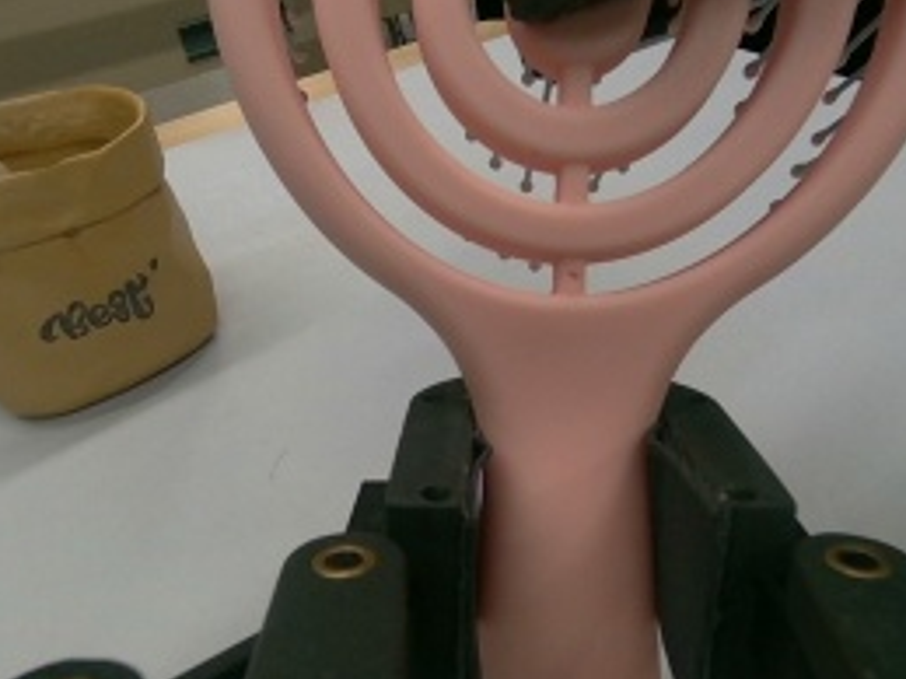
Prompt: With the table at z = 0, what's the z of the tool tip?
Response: The tips are 7.7 centimeters up.

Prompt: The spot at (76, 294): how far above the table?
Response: Its height is 4.2 centimeters.

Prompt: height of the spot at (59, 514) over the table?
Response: Its height is 0.0 centimeters.

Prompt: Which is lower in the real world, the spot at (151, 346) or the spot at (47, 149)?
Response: The spot at (151, 346) is lower.

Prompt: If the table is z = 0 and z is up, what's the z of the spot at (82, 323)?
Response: It's 3.3 centimeters up.

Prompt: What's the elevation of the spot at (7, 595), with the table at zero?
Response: Its height is 0.0 centimeters.

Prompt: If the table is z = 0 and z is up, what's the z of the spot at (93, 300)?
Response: Its height is 3.8 centimeters.

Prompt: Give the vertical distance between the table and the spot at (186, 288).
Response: It's 2.6 centimeters up.

